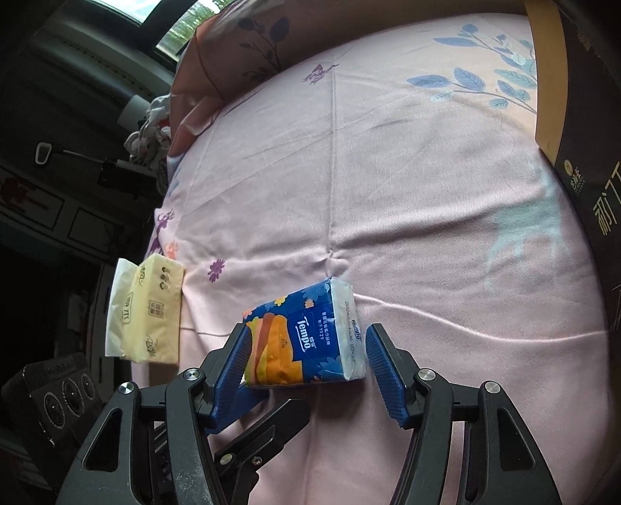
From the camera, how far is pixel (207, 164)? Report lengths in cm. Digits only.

31.3

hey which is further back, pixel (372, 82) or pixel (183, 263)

pixel (183, 263)

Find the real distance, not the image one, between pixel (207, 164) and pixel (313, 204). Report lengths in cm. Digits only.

23.4

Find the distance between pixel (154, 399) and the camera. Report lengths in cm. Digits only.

6.1

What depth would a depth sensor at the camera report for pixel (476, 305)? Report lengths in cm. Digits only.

9.2

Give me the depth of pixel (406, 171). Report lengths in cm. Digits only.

13.6

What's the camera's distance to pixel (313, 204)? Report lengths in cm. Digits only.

17.2

